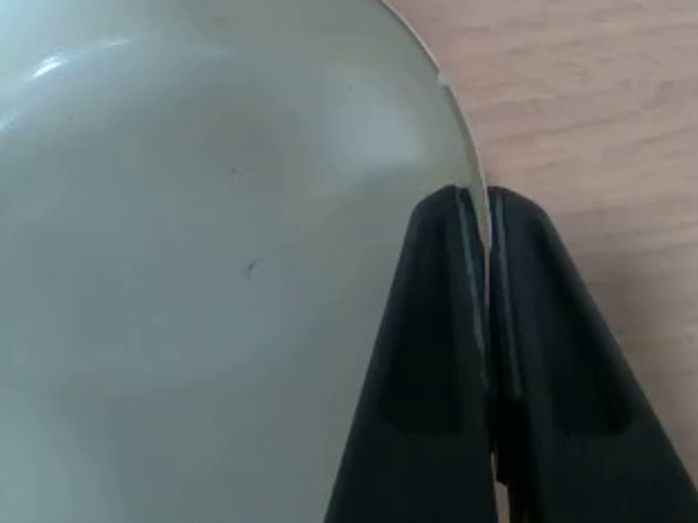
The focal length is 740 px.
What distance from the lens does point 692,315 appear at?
13.8cm

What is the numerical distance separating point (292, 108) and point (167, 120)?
3.3 centimetres

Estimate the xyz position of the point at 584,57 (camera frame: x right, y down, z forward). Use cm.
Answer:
(5.3, -4.6, 15.9)

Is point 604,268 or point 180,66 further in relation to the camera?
point 180,66

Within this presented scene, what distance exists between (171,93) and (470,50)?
7.4cm

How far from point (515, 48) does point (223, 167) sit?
7.4cm

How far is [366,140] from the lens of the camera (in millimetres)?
167

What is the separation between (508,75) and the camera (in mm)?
163

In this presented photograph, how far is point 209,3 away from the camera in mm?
178

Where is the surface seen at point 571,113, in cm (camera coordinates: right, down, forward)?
(4.9, -3.3, 15.6)

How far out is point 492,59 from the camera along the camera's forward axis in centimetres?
16.5

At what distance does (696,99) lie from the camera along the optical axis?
15.0cm

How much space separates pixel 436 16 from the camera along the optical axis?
17.2cm

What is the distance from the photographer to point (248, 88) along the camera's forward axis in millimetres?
181

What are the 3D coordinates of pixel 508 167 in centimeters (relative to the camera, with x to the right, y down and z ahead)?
(3.4, -2.1, 15.6)

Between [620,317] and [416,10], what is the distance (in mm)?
87

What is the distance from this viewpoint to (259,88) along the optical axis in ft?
0.59

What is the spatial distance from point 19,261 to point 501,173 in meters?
0.12

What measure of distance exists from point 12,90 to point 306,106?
79 mm
